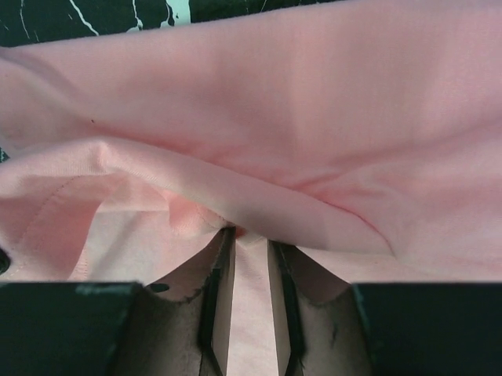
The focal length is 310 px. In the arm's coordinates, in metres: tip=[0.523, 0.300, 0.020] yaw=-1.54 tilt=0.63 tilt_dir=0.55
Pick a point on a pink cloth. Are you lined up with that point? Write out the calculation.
Pink cloth: pixel (333, 129)
Spot straight below the gripper: (250, 231)
Offset right in the image ~ 0.035 m
Offset up in the image ~ 0.049 m
Image right, in the arm's axes = (cos(yaw), sin(yaw)) = (cos(-1.54), sin(-1.54)) = (0.031, -1.000)
Image up, in the arm's axes = (-sin(yaw), cos(yaw)) = (1.000, 0.031)
Move = offset right * image right + offset up * image up = 0.035 * (0.031, -1.000) + 0.049 * (1.000, 0.031) = (0.050, -0.033) m
New position = tip + move = (0.523, 0.300) + (0.050, -0.033) = (0.573, 0.267) m
Distance to move = sqrt(0.050**2 + (-0.033)**2) = 0.060 m
Lined up (within 0.02 m)? 0.060 >= 0.02, so no
